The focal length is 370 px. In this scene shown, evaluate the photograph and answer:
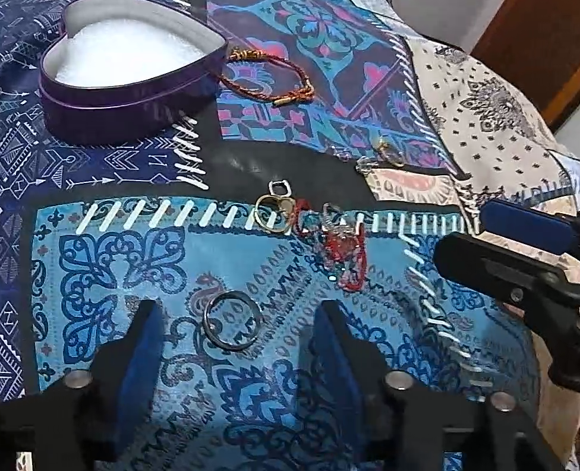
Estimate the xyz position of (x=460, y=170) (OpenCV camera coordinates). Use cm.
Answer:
(14.0, -5.0, 27.1)

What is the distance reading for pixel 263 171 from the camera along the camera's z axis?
0.583 ft

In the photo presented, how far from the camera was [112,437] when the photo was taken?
0.198ft

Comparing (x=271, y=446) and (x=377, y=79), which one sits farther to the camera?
(x=377, y=79)

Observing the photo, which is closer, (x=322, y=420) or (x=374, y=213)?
(x=322, y=420)

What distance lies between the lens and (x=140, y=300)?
0.396 ft

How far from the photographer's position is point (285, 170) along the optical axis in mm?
184

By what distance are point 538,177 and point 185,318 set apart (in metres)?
0.282

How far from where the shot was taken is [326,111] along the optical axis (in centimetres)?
23.2

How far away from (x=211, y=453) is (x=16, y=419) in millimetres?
67

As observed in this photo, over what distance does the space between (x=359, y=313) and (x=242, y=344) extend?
5.4cm

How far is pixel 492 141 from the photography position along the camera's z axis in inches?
11.47

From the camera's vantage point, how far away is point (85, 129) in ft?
0.459

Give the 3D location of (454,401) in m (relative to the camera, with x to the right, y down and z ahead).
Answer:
(0.040, 0.039, 0.074)

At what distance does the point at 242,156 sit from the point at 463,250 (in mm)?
113

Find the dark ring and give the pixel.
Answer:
[232,323]

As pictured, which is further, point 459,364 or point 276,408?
point 459,364

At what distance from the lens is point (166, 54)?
0.550 ft
